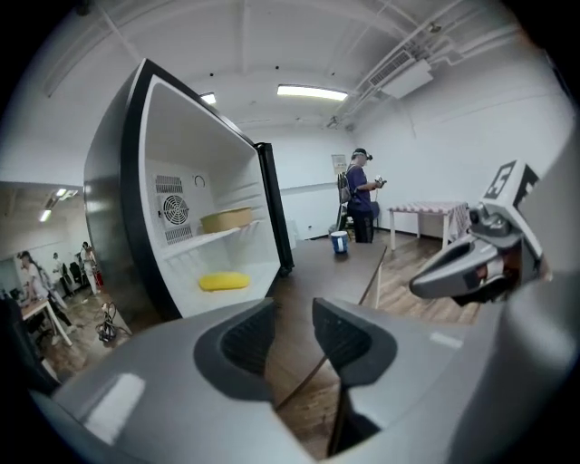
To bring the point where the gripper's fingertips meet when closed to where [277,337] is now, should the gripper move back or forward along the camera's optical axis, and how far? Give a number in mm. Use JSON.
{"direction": "forward", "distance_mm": 140}

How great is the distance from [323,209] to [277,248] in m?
3.35

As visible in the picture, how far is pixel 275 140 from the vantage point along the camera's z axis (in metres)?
3.06

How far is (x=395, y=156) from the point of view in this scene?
2.41m

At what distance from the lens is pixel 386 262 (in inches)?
71.50

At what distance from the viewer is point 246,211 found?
1.172ft

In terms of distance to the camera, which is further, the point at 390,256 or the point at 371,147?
the point at 371,147

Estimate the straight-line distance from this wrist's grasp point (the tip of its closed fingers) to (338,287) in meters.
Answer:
0.32

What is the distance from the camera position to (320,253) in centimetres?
67.5

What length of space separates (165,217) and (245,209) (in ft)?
0.72

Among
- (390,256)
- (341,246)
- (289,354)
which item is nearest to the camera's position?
(289,354)

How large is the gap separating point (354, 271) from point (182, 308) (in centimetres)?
54.2

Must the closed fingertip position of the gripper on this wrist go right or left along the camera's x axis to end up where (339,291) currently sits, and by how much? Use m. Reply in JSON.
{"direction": "right", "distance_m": 0.128}

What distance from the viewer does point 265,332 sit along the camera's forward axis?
0.274 feet

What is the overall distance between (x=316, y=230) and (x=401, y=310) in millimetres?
2912

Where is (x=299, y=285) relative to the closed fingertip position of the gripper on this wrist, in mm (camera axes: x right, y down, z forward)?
(16, 126, 328)

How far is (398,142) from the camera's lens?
2216mm

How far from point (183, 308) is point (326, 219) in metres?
3.73

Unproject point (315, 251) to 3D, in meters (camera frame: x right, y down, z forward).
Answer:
(0.124, 0.106, 0.708)

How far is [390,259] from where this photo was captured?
6.064 feet

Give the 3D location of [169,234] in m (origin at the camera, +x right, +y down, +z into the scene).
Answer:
(-0.325, 0.008, 0.289)

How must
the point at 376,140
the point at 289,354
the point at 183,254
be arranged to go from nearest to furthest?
the point at 289,354 < the point at 183,254 < the point at 376,140

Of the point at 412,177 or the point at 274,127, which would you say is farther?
the point at 274,127

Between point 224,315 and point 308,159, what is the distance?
3.83 meters

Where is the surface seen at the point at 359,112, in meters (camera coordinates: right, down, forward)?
(1.768, -3.139, 2.722)

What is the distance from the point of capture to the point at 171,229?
0.30 m

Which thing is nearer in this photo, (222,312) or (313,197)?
(222,312)
